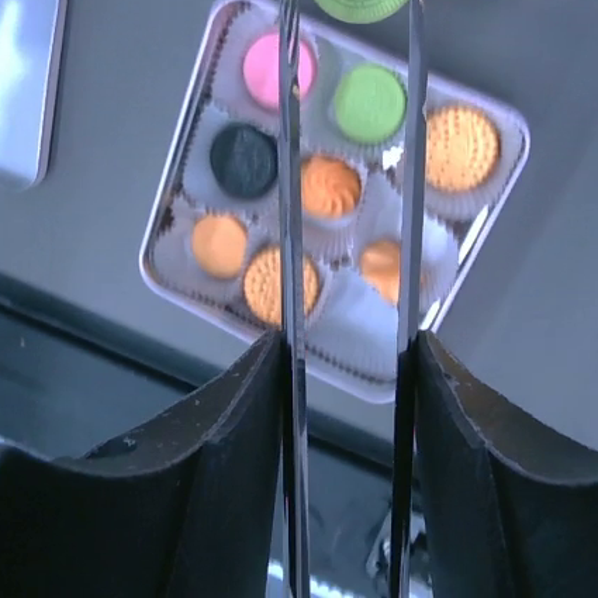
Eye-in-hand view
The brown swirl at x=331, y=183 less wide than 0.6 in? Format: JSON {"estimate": false}
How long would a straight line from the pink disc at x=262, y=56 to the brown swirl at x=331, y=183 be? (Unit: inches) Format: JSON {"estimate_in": 3.4}
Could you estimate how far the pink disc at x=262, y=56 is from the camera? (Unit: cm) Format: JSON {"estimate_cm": 32.8}
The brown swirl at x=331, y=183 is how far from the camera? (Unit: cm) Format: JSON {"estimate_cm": 33.1}
